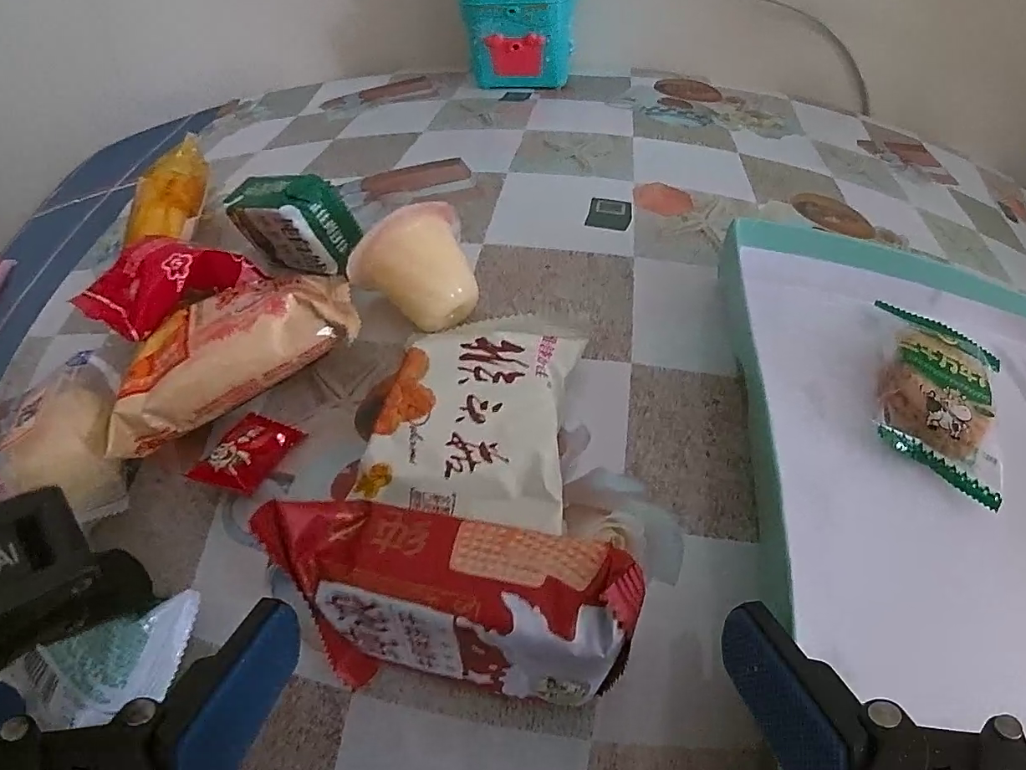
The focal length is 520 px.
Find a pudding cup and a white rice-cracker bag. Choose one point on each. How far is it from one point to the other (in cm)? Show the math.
Pudding cup: pixel (415, 264), depth ≈ 17.0 cm
White rice-cracker bag: pixel (473, 432), depth ≈ 14.5 cm
Difference in the image plane ≈ 6.4 cm
Depth difference = 17.0 - 14.5 = 2.5 cm
Distance = √(difference in the image plane² + depth difference²) = √(6.4² + 2.5²) = 6.9 cm
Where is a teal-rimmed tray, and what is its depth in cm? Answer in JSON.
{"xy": [758, 398], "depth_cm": 13.8}
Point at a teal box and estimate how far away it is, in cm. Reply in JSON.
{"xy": [515, 34], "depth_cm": 27.3}
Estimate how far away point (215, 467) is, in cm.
14.5
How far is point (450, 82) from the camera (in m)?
0.333
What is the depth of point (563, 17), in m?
0.259
